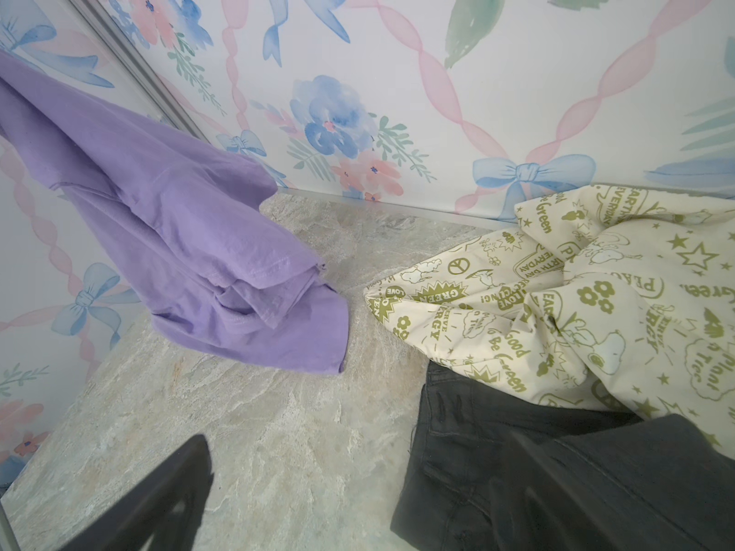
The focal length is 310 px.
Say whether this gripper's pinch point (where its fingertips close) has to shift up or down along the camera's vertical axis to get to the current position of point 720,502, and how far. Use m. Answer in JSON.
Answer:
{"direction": "down", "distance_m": 0.072}

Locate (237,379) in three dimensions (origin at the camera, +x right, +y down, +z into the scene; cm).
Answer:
(-20.8, 15.5, 48.5)

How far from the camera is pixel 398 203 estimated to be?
0.58 m

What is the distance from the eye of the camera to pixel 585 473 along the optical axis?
0.21 m

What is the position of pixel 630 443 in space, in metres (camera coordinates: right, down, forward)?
(0.173, 0.103, 0.208)

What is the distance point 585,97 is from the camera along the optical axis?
322mm

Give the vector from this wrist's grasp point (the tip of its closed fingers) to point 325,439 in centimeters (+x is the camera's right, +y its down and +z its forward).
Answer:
(-5.2, 14.9, 30.5)

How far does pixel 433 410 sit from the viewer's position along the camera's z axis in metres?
0.35

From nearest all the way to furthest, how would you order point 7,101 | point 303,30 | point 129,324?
point 7,101 < point 303,30 < point 129,324

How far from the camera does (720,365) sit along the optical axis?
259 mm

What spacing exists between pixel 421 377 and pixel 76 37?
768 mm

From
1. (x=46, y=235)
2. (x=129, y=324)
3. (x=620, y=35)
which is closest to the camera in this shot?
(x=620, y=35)

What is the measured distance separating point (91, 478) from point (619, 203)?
823mm

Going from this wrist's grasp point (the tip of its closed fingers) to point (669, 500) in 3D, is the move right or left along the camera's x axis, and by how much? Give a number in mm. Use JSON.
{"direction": "right", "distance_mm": 186}

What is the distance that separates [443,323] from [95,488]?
0.58 m

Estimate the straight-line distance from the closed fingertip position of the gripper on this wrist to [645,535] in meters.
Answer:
0.22

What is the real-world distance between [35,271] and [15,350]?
0.14 meters

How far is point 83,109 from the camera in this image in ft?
0.78

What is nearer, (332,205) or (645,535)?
(645,535)

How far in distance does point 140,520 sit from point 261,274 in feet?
0.73

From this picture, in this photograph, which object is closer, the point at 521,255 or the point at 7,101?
the point at 7,101

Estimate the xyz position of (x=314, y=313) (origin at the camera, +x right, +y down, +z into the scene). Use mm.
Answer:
(-80, 54, 459)

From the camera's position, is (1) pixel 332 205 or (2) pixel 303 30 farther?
(1) pixel 332 205

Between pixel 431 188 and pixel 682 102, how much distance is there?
29.3cm

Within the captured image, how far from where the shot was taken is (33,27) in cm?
46.7

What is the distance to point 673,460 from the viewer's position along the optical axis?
0.643 feet

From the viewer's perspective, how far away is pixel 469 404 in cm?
33.7
